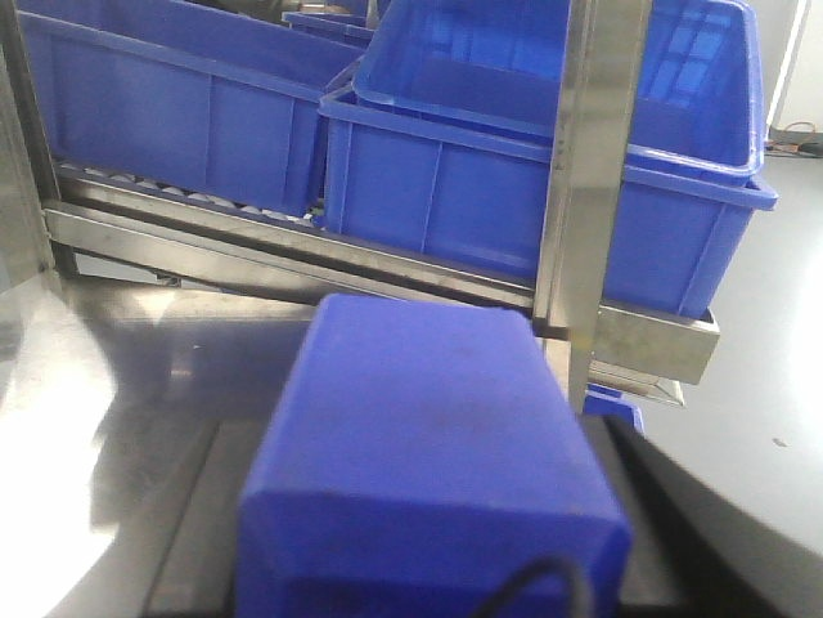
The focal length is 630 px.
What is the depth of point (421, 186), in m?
0.702
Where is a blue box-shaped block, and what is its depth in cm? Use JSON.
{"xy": [425, 464], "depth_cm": 7.7}
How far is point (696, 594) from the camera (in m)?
0.076
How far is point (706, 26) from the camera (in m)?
0.823
